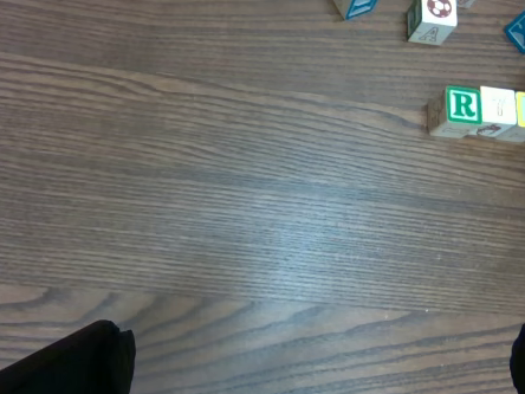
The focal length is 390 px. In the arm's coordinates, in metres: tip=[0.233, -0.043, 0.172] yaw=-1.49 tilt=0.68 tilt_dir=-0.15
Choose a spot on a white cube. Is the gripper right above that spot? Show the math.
White cube: at (432, 13)
Spot straight below the gripper: (259, 307)
Gap right in the picture ≈ 0.127 m
Gap up in the picture ≈ 0.230 m
Picture right, in the arm's axes = (cos(yaw), sin(yaw)) = (cos(-1.49), sin(-1.49)) = (0.081, -0.997)
Picture up, in the arm's axes = (-sin(yaw), cos(yaw)) = (0.997, 0.081)
Move = gap right · picture right + gap up · picture up = 0.127 · (0.081, -0.997) + 0.230 · (0.997, 0.081) = (0.240, -0.108) m
Goal = tip + move = (0.233, -0.043) + (0.240, -0.108) = (0.473, -0.151) m
Length of the move = √(0.240² + (-0.108)²) = 0.263 m
Lined up (within 0.02 m)? 0.263 ≥ 0.02, so no
